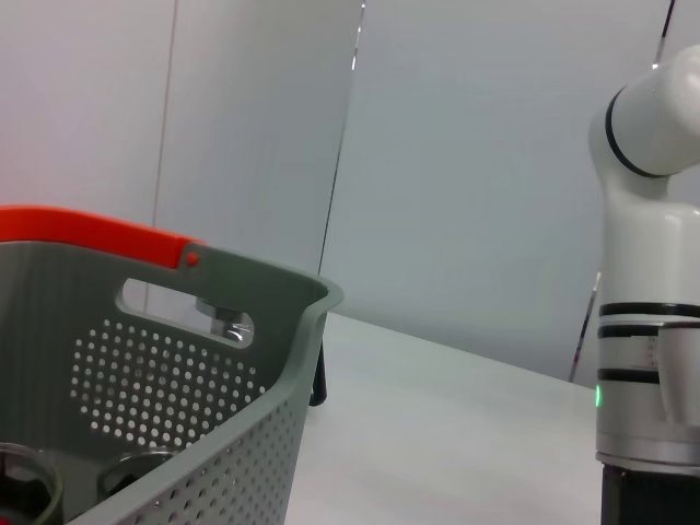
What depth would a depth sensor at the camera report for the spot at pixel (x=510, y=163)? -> About 89.7 centimetres from the camera.
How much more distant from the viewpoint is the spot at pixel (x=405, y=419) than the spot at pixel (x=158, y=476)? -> The spot at pixel (x=405, y=419) is farther by 42.8 centimetres.
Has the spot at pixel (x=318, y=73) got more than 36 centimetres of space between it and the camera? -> yes
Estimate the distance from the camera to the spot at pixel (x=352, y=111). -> About 95.2 centimetres from the camera.
